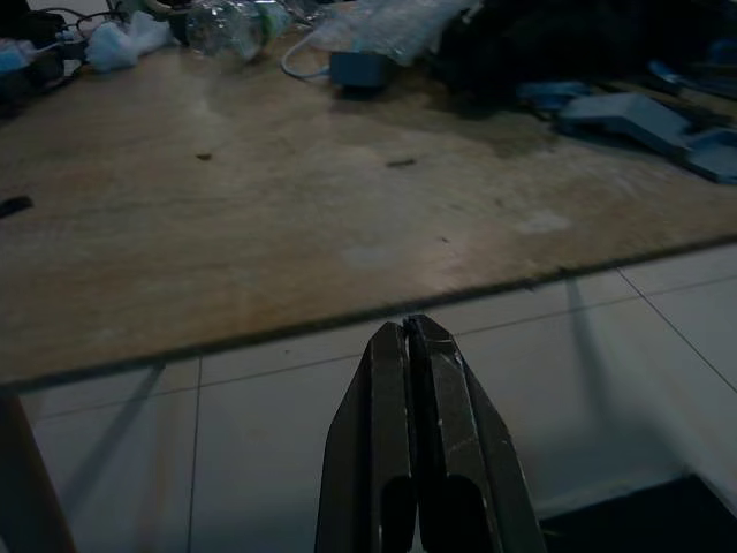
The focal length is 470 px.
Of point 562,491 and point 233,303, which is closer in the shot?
point 233,303

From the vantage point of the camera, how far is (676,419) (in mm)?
907

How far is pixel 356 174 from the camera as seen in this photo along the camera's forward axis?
31.7cm

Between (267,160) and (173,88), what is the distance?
0.690 ft

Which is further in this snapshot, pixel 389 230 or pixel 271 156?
pixel 271 156

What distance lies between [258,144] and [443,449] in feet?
1.091

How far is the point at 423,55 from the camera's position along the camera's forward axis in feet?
1.307

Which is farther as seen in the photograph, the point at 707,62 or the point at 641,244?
the point at 707,62

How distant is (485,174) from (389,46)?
0.156 m

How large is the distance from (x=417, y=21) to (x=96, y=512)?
3.055 ft

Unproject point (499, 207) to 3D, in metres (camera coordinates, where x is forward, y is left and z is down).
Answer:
(0.276, -0.073, -0.040)

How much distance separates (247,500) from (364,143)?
729 millimetres

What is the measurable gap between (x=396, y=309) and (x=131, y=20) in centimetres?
55.2

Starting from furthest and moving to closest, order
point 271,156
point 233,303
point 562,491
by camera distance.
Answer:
point 562,491, point 271,156, point 233,303

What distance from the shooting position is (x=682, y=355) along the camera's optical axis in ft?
3.337

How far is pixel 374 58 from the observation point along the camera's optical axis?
1.289ft

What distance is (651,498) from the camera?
2.640 ft

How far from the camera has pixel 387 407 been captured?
76 mm

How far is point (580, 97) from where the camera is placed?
0.358 m

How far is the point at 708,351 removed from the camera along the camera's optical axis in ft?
3.342

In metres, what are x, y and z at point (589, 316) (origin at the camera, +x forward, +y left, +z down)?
(1.111, -0.506, 0.094)

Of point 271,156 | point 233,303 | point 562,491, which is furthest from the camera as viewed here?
point 562,491

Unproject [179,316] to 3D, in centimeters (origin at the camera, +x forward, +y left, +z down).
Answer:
(22.9, 9.4, 1.9)
